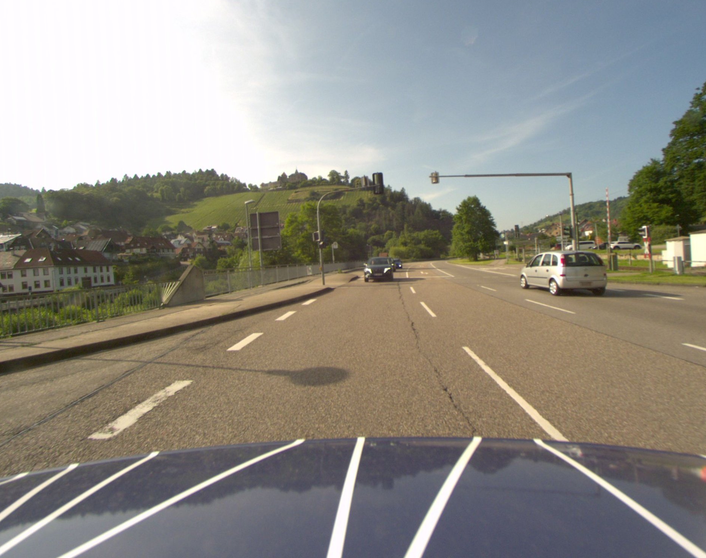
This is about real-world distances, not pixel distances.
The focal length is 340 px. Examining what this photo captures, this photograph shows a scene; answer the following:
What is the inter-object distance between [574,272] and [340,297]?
8.77 meters

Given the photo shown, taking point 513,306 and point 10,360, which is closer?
point 10,360

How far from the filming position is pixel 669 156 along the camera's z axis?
72.3 meters

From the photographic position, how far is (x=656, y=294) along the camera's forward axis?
1137 cm

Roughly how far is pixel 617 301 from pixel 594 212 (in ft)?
262

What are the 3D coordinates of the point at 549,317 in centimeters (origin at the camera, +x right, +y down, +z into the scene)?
(461, 90, 798)

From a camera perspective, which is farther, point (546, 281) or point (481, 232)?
point (481, 232)

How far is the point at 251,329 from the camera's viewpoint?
8.86 meters

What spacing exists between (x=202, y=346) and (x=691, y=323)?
33.0 feet

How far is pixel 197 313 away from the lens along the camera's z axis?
36.2 ft

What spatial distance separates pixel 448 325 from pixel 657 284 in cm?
1283

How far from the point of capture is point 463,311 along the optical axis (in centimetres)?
934

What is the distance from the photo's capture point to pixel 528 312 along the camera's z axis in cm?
884

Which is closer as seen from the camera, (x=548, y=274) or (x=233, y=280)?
(x=548, y=274)

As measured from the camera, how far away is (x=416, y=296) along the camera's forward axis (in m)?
12.7

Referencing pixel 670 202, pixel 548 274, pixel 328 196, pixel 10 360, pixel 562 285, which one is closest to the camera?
pixel 10 360

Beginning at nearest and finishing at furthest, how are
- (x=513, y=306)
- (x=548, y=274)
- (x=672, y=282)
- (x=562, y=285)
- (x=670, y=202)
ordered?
(x=513, y=306) → (x=562, y=285) → (x=548, y=274) → (x=672, y=282) → (x=670, y=202)

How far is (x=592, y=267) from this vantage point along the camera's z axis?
10.5 metres

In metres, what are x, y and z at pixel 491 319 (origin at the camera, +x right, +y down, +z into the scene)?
(3.28, 0.96, 8.07)

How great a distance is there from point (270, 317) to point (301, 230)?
3697 centimetres

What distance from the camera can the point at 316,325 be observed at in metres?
8.95

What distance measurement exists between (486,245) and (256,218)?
6630 cm

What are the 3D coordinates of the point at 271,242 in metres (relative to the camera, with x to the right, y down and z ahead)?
(-5.07, -2.31, 21.45)
